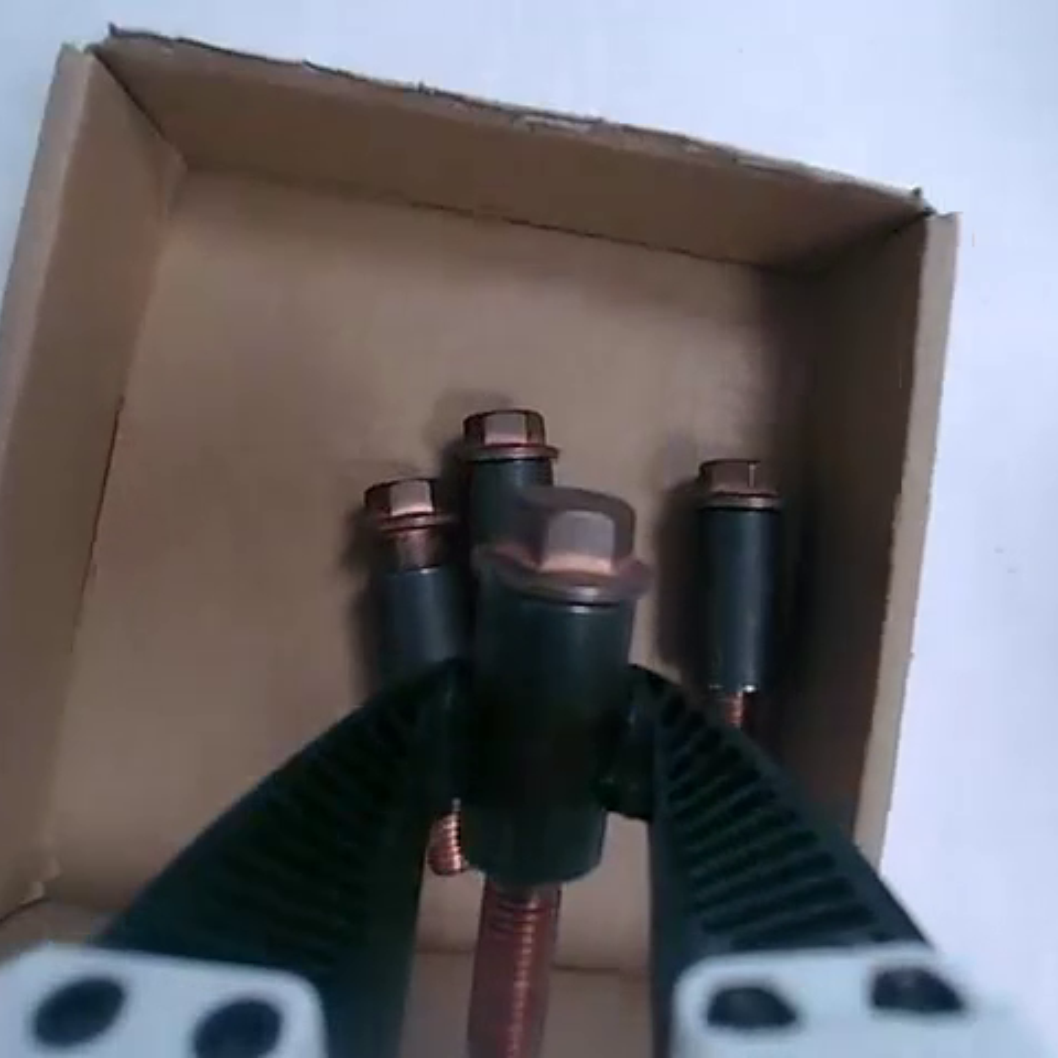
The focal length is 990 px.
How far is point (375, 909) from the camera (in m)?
0.088
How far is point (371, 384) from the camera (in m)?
0.212
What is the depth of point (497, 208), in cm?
21.3
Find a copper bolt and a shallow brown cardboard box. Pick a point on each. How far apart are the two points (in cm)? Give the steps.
Copper bolt: pixel (516, 915), depth ≈ 13.1 cm
Shallow brown cardboard box: pixel (287, 265), depth ≈ 21.3 cm
Offset across the image ≈ 12.0 cm
Depth offset = 21.3 - 13.1 = 8.2 cm
Total distance = √(offset across the image² + depth offset²) = √(12.0² + 8.2²) = 14.5 cm
